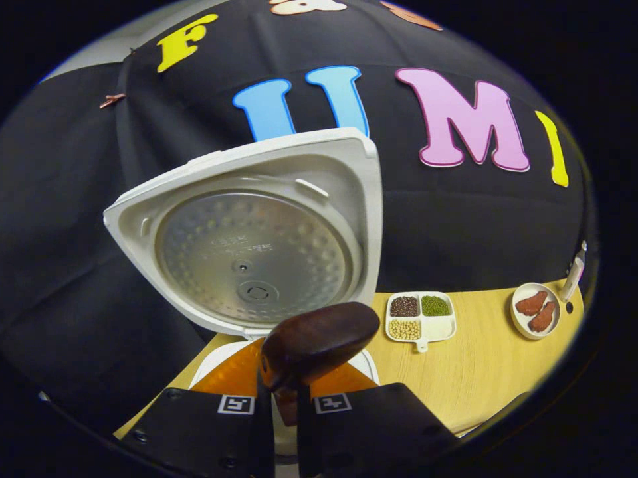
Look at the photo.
What is the distance between the camera and the surface at x=349, y=281?
(a) 18.2 in (b) 11.9 in (c) 7.7 in
c
How far do you reckon the surface at x=159, y=279 is from the surface at x=127, y=218?
(a) 5.1 in (b) 3.4 in
b
The surface at x=436, y=366 from the surface at x=138, y=321, distance?
(a) 43.6 in (b) 76.8 in
a
Say the depth of the surface at x=138, y=321.
(a) 41.2 in (b) 15.3 in (c) 25.1 in
c
how far away is the surface at x=159, y=279 from the camera in this shot
(a) 4.4 in (b) 2.9 in (c) 1.9 in (d) 6.9 in
d
At what distance from the camera does the surface at x=386, y=153 appear?
(a) 9.4 in (b) 17.2 in (c) 31.2 in
b
